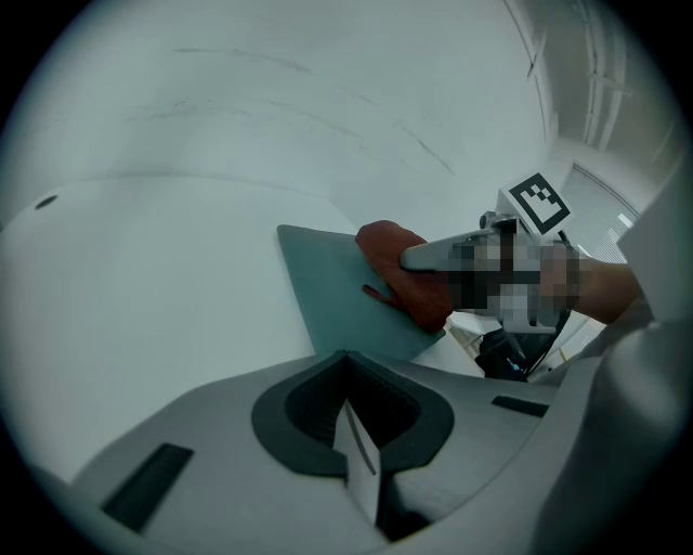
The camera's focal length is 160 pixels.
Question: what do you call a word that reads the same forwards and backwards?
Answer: it's called a palindrome.

Question: what depth is the spot at (x=389, y=179) at
[mm]
Answer: 535

Question: Checking: how far is the cloth located at (x=394, y=265) from my camera right now, in mm?
Answer: 190

Question: Distance of the spot at (x=284, y=153) from the lens, in mm?
Answer: 352

Question: Tell me the distance from the viewpoint to the spot at (x=338, y=194). [mm]
Answer: 502

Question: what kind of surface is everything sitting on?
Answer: it's a plain, smooth white surface.

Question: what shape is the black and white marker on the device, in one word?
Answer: square

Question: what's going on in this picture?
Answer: a wide-angle gripper camera looks over a pale surface where another hand-held device is touching a reddish-brown item on a teal sheet.

